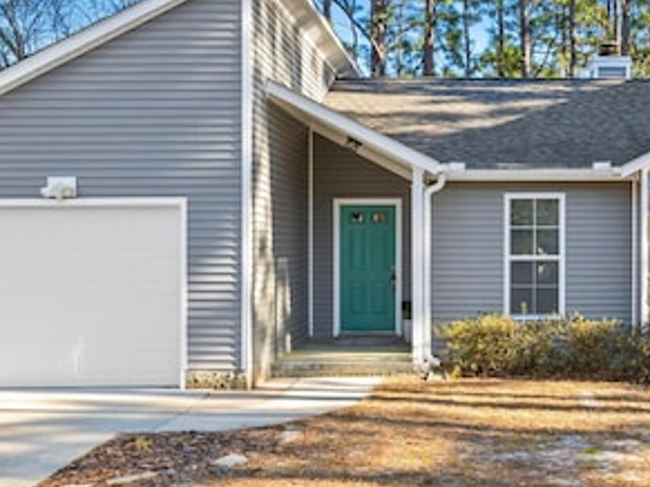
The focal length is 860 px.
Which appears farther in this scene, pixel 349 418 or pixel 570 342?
pixel 570 342

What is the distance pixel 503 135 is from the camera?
12365mm

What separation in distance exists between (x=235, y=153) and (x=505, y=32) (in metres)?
18.7

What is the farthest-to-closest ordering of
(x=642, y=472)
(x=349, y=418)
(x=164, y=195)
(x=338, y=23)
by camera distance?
(x=338, y=23), (x=164, y=195), (x=349, y=418), (x=642, y=472)

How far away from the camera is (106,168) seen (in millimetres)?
10631

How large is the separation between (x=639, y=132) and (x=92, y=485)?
29.3 ft

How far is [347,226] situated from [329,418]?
5149mm

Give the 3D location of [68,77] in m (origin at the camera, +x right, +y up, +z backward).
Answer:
(-2.92, 1.94, -10.67)

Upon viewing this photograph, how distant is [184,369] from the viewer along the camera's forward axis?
34.4 feet

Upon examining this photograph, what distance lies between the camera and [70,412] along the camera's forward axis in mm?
9485

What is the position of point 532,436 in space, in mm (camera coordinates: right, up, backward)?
(1893, -1770, -7714)

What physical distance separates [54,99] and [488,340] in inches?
233

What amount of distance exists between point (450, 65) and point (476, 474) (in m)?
22.3

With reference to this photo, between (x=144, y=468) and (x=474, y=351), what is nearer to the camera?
(x=144, y=468)

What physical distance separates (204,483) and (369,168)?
7.45 metres

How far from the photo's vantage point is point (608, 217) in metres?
11.2

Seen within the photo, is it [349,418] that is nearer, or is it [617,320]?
[349,418]

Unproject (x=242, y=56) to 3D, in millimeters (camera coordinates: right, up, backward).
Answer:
(-929, 2180, -10337)

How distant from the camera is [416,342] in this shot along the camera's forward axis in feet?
36.4

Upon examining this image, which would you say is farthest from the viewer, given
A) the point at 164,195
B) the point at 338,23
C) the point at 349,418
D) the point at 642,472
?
the point at 338,23

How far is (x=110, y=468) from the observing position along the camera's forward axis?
718 centimetres

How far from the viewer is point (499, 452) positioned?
7.21 metres

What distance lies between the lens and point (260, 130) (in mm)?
10752
